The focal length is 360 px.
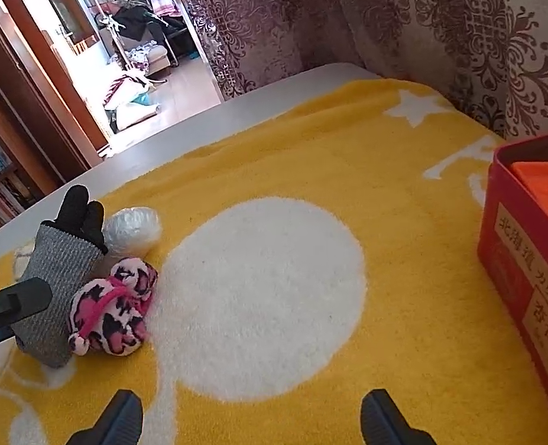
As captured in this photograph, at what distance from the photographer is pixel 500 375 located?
0.407 feet

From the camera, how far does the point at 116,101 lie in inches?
112.29

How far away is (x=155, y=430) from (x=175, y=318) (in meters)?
0.071

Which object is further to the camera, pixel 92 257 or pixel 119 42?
pixel 119 42

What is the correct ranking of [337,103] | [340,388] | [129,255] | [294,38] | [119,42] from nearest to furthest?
[340,388] → [129,255] → [337,103] → [294,38] → [119,42]

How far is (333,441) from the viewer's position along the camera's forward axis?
12.6cm

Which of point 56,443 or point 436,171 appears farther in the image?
point 436,171

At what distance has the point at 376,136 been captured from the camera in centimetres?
29.7

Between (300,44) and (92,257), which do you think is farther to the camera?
(300,44)

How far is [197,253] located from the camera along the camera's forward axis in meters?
0.247

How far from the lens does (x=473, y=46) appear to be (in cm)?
31.2

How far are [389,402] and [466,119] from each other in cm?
27.3

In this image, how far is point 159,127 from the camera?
2611 millimetres

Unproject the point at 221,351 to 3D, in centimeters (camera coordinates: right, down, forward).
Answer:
(-2.7, 6.6, 17.9)

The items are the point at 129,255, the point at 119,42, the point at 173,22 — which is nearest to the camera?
the point at 129,255

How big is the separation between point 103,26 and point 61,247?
441.9 cm

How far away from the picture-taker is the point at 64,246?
20.4 cm

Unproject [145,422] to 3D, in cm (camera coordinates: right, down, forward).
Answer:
(-6.6, 10.0, 15.6)

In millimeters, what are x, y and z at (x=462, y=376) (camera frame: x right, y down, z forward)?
(83, 61, 130)

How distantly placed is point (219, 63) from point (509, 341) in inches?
32.25

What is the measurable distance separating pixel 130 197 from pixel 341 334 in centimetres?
26.9

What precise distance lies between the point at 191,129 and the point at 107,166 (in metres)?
0.131

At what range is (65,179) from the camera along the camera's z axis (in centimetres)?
156.5
